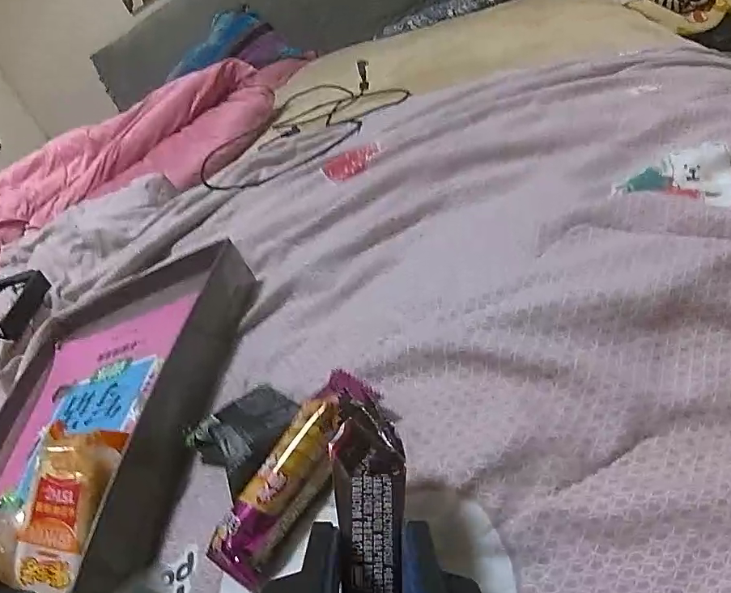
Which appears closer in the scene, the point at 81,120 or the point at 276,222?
the point at 276,222

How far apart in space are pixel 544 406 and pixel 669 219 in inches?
4.72

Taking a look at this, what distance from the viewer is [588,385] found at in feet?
0.499

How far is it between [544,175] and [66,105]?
297.6 cm

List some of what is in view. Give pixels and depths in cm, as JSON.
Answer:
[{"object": "dark bar", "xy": [372, 531], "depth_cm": 11.4}]

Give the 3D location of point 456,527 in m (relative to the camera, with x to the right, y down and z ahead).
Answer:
(0.028, 0.068, 0.136)

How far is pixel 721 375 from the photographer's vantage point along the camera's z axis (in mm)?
140

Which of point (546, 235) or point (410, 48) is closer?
point (546, 235)

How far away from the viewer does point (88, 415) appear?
303 mm

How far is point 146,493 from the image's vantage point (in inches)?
8.00

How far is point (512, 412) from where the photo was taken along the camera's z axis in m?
0.156

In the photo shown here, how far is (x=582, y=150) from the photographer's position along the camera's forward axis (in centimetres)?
30.4

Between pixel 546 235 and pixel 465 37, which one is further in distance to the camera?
pixel 465 37

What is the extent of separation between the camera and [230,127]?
86.9 centimetres

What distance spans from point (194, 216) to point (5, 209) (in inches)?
23.32

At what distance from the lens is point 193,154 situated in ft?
2.596

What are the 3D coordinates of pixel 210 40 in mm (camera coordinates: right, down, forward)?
(-642, -1130, 1861)

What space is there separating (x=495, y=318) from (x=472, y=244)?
0.084 metres
